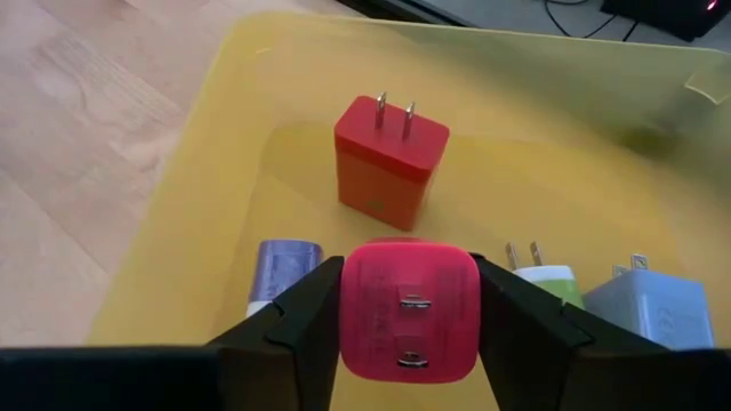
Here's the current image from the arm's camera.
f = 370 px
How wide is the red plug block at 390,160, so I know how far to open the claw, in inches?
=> 1.7 inches
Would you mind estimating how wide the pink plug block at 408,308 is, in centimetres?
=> 3.3 centimetres
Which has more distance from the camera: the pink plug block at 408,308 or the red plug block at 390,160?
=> the red plug block
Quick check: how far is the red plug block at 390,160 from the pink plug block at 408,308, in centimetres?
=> 8.0 centimetres
